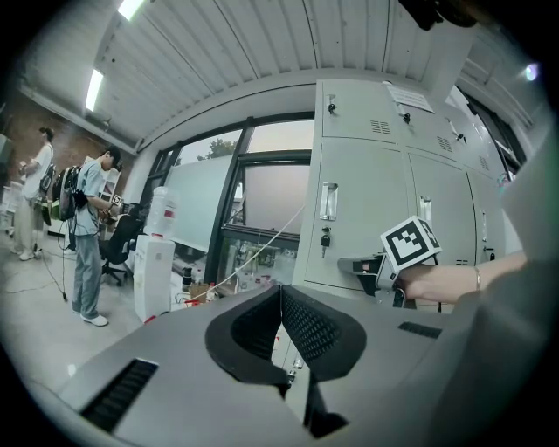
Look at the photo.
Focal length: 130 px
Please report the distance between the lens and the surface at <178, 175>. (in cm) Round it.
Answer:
It's roughly 190 cm from the lens.
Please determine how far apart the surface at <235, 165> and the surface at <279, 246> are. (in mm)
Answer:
About 1033 mm apart.
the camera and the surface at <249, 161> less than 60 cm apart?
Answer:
No
